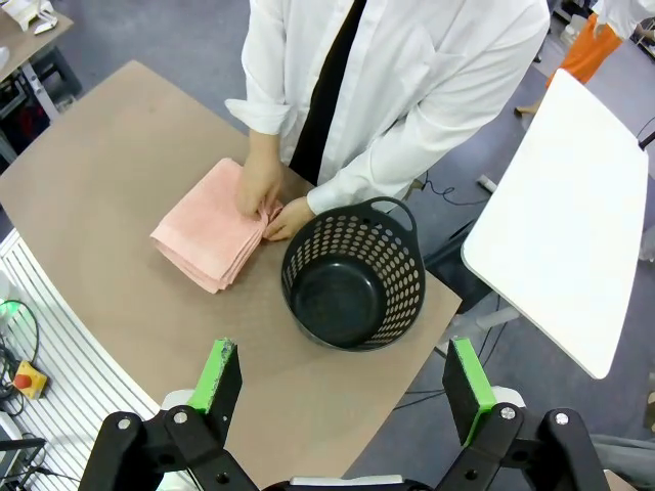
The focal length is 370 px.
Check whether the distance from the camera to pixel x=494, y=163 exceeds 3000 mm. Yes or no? no
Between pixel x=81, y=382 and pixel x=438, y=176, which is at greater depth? pixel x=438, y=176
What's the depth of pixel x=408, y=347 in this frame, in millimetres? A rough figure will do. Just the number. 765
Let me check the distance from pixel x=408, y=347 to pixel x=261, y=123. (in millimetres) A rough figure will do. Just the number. 552
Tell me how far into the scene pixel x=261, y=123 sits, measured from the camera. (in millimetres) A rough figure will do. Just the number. 679
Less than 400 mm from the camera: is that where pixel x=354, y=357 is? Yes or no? no
